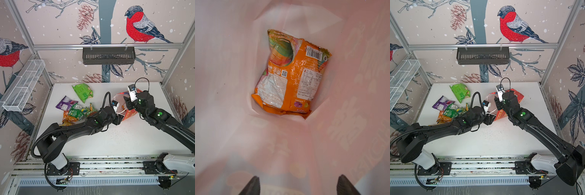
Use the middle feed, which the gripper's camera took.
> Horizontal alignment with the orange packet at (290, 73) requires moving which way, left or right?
left
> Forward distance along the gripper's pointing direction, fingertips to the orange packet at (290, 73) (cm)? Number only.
20.4
